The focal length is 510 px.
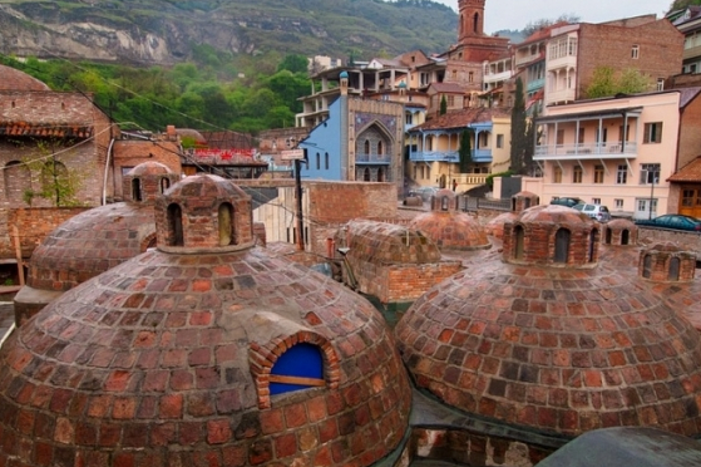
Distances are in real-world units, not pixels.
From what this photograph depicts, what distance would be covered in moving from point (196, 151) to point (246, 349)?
1726 inches

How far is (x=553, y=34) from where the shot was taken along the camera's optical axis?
5265cm

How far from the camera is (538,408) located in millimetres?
8428

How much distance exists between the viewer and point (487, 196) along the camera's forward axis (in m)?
53.9

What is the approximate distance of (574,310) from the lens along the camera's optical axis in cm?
916

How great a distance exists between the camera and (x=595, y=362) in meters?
8.62

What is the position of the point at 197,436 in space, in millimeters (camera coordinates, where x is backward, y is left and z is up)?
(-6254, 1900, -2511)

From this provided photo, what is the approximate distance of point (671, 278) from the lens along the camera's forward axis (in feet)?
55.3

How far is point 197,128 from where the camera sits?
76.8 metres

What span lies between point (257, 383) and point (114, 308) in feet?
8.30

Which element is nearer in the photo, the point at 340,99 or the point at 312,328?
the point at 312,328

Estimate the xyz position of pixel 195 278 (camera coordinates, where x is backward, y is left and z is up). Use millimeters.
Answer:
(-7747, 2392, -684)

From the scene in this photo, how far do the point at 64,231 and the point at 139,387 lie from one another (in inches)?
469

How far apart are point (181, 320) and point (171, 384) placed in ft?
3.15

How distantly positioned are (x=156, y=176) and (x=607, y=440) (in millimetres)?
15366

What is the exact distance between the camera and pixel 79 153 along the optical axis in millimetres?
29138

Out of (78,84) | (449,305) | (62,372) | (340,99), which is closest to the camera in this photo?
(62,372)

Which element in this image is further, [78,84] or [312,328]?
[78,84]

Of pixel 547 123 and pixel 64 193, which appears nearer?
pixel 64 193

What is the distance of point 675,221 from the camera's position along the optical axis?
34885 mm

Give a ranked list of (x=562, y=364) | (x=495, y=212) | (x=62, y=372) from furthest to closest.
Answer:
(x=495, y=212) > (x=562, y=364) > (x=62, y=372)

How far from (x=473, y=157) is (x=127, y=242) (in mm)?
47142

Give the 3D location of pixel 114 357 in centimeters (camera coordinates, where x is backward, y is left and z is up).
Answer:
(-672, 315, -165)
